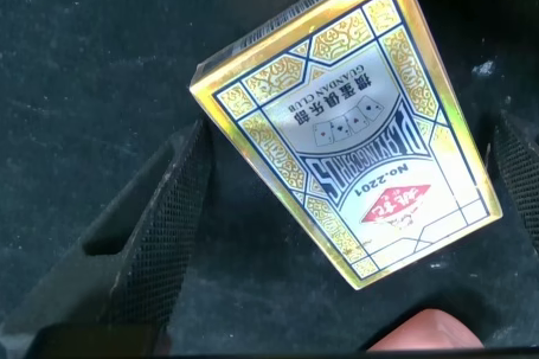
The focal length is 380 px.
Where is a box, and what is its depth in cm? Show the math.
Position in the image: (323, 93)
Endpoints: (264, 179), (447, 81)
Size in the image = √((447 − 264)² + (179 − 81)²) = 208 px
Real size ≈ 5.9 cm
Distance from the camera = focal length × real size / size in the image = 380 × 5.9 / 208 = 10.8 cm
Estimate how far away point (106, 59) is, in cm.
10.7
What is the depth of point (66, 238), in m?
0.134
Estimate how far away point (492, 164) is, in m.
0.143
